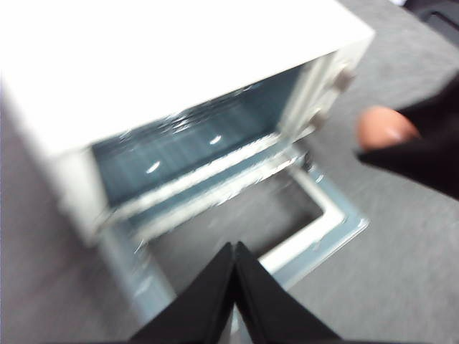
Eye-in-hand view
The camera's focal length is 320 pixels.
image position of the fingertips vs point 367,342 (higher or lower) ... higher
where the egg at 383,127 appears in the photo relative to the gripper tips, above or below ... above
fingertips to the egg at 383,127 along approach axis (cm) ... 13
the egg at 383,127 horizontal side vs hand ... right
